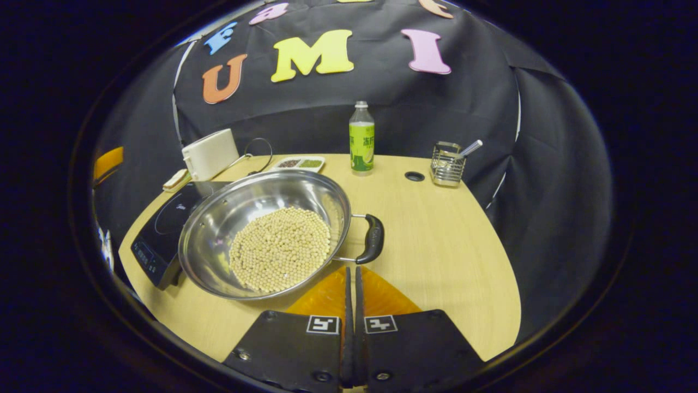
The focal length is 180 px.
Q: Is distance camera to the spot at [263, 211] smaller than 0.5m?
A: Yes
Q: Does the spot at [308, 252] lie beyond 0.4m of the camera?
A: No
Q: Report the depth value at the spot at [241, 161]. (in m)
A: 0.620m
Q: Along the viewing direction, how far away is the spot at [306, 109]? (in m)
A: 0.611m
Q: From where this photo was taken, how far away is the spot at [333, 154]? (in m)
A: 0.610m
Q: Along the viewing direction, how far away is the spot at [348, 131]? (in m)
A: 0.656m
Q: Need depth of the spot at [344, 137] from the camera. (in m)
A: 0.675m
